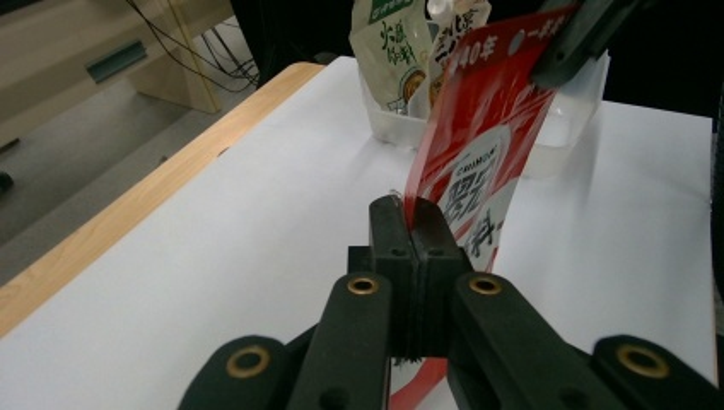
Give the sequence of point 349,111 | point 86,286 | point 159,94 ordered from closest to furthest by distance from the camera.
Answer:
point 86,286 < point 349,111 < point 159,94

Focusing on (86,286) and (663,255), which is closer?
(663,255)

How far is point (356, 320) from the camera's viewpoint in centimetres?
6.3

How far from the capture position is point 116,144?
1560 mm

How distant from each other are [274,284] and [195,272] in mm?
79

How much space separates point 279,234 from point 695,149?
0.438m

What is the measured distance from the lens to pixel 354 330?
6.0 cm

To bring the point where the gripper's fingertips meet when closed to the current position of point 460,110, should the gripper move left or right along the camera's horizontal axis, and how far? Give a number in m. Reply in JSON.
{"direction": "right", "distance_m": 0.017}

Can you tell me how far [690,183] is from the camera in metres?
0.353

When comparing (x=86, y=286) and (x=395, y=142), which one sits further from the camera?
(x=395, y=142)

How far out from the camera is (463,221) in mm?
163

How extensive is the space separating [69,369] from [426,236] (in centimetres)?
34.2

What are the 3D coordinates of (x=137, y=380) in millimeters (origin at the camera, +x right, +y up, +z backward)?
(-172, -133, -280)

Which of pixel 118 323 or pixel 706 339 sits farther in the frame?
pixel 118 323

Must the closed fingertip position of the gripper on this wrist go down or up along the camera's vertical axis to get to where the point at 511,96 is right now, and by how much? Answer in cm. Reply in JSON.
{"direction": "up", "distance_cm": 4.9}

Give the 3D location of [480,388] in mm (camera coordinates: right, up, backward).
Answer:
(22, -34, -67)

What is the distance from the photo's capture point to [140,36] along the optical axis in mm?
1283

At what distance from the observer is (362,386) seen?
0.049 meters

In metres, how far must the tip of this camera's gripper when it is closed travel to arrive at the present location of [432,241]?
0.029

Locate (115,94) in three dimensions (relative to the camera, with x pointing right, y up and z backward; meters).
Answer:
(-1.243, 0.553, -1.847)

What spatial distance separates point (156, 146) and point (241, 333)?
1.482 metres

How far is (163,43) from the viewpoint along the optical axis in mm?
1352

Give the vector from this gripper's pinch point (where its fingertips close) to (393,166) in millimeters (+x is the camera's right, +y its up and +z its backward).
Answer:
(25, 50, -299)

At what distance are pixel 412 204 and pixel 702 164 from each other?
16.70 inches

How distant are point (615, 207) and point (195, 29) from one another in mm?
1579

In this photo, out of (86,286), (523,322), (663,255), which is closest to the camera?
(523,322)

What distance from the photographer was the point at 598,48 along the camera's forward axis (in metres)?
0.142
